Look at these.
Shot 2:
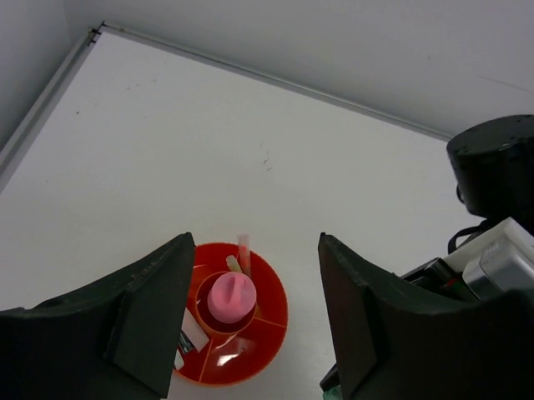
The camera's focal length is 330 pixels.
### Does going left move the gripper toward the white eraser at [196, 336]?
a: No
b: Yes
b

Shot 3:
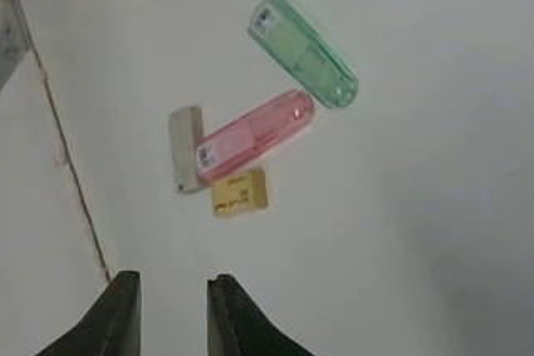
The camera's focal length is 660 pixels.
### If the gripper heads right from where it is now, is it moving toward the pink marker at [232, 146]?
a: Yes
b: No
a

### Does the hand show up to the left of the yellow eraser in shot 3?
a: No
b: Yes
b

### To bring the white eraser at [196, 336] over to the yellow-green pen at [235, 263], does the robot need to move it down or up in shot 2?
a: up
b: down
a

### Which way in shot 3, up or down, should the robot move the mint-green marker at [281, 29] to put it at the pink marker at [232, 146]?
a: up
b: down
b

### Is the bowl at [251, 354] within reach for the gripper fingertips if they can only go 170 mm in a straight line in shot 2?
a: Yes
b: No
b

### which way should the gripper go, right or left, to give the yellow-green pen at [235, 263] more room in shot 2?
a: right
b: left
a

